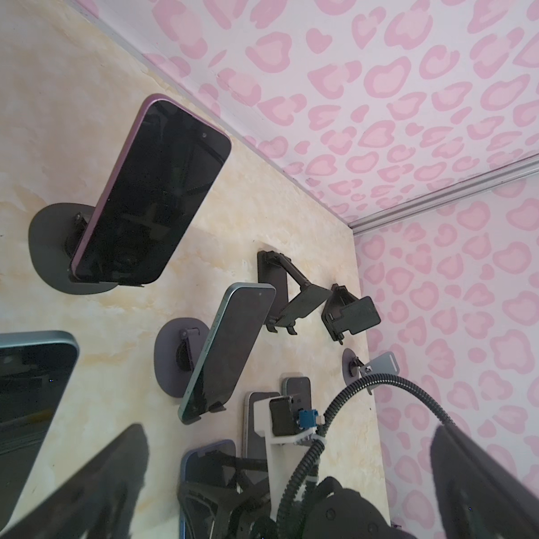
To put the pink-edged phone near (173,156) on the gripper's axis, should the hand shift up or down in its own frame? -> up
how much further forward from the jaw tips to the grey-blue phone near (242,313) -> ~7.3 in
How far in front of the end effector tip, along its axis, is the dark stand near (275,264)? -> ~15.7 in
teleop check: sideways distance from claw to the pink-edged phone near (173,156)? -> 3.1 in to the left
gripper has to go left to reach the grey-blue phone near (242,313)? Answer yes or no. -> yes
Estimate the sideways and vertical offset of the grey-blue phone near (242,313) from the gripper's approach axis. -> 1.7 in to the left, 3.2 in down
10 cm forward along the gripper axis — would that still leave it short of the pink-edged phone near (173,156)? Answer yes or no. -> yes
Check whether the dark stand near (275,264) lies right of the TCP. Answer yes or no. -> no
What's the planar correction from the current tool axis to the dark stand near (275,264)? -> 0.7 in to the left, 5.3 in down
